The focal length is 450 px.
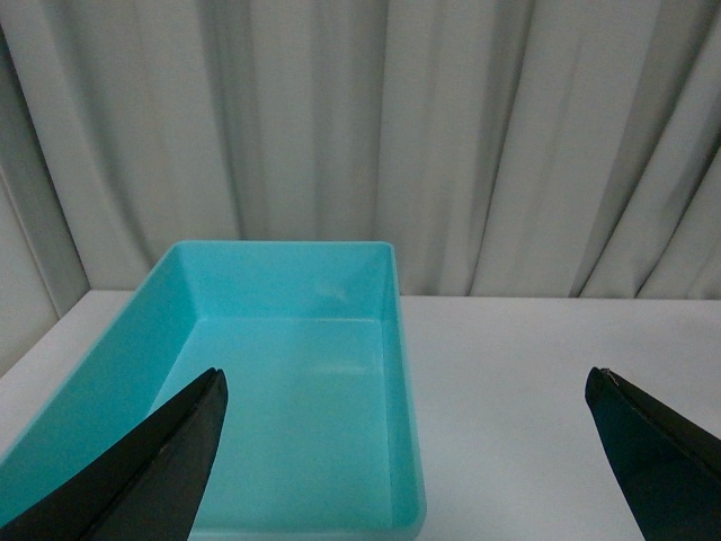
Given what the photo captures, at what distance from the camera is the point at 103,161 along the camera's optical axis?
1.581ft

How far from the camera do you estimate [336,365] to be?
0.467 meters

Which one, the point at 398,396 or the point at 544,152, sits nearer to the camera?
the point at 398,396

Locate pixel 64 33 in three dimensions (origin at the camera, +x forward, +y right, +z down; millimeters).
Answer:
(413, -274, -226)

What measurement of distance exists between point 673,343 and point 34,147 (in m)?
0.745

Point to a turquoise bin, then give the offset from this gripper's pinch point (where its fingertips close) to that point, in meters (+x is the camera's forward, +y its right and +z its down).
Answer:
(288, 382), offset (0.344, -0.079, 0.083)

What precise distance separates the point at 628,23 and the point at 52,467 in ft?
1.845

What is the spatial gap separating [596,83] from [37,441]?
52.8 centimetres

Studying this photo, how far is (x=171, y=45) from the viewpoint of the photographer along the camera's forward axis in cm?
41.0

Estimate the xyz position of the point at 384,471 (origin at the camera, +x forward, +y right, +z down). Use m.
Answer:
(0.361, 0.020, 0.157)

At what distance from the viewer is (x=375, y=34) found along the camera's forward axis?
422 millimetres

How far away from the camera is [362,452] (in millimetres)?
377

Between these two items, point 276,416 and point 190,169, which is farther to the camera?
point 190,169

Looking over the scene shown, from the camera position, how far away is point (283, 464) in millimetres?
367

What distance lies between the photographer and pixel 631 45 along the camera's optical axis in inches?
15.76

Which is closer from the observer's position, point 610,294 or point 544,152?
point 544,152

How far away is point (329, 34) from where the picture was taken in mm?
415

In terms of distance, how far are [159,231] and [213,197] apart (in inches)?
3.82
